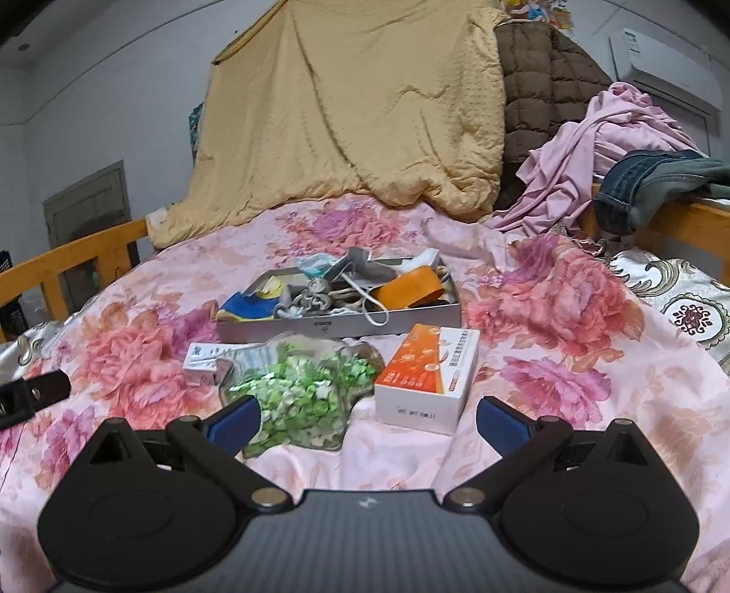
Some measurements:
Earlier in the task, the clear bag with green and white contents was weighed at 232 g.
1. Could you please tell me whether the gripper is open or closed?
It is open.
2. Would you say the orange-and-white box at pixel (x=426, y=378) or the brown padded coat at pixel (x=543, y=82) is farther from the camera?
The brown padded coat.
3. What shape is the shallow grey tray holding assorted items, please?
The tray is rectangular.
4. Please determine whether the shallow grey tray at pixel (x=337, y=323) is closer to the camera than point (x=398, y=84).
Yes.
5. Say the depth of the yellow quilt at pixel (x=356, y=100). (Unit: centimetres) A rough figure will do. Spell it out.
One hundred one centimetres.
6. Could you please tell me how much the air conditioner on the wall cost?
I'm sorry, but the photo can't show what the air conditioner cost.
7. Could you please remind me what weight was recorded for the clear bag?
The recorded weight of the clear bag was 232 g.
